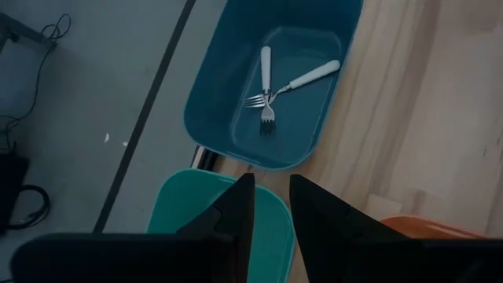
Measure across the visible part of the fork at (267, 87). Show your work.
True size ≈ 16.0 cm
Edge pixels: (267, 46), (267, 134)
Size in the image = 134 - 46 = 88 px
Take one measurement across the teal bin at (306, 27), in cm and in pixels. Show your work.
True size ≈ 20.6 cm
Edge pixels: (207, 49), (335, 92)
Size in the image = √((335 - 207)² + (92 - 49)²) = 135 px
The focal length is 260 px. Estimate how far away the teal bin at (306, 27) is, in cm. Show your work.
Depth = focal length · true size / size in the image = 260 · 20.6 / 135 = 39.7 cm
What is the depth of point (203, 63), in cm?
35.7
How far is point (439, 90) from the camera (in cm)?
36.0
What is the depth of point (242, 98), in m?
0.45
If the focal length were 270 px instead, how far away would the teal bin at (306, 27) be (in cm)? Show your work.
Depth = focal length · true size / size in the image = 270 · 20.6 / 135 = 41.2 cm
